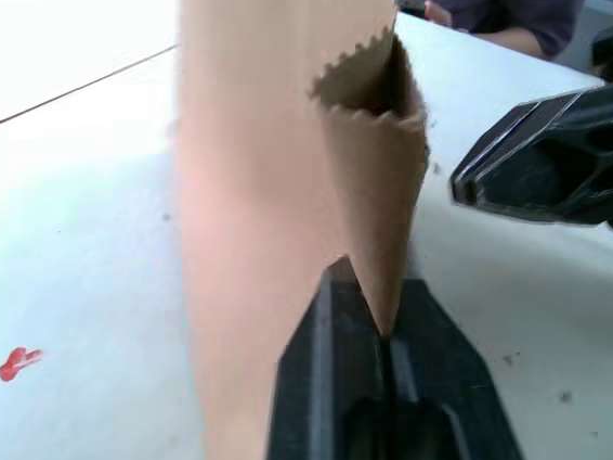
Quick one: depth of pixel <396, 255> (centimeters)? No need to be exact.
The depth is 7 cm.
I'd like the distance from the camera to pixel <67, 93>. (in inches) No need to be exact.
The camera is 11 in from pixel <67, 93>.
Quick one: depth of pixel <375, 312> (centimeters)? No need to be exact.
It's about 7 cm away.
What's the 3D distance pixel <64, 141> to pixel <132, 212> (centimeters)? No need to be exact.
Approximately 7 cm.
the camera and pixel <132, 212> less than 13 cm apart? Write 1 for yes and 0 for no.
0
